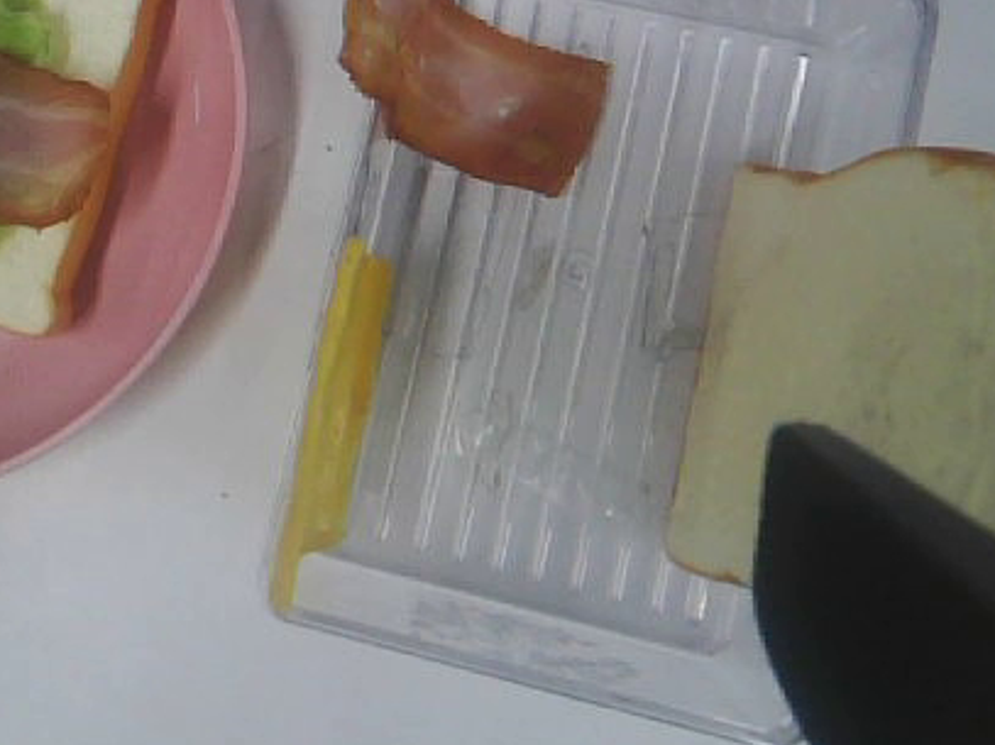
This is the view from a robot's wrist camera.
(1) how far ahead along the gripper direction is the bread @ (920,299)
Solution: Roughly 4.6 in ahead of the tips.
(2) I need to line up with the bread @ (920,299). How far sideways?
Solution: 4.6 in right or so.
